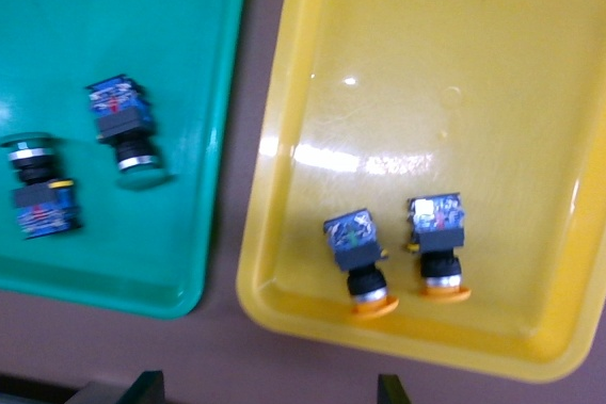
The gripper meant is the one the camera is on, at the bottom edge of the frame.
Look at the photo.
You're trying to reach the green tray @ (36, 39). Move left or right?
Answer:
left
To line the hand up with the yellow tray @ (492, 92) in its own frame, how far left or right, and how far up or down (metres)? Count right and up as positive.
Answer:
(0.156, 0.152)
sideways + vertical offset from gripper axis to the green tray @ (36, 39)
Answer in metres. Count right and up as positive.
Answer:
(-0.197, 0.197)
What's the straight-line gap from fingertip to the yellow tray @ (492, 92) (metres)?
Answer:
0.271
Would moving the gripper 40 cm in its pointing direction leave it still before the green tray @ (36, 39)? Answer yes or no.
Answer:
no
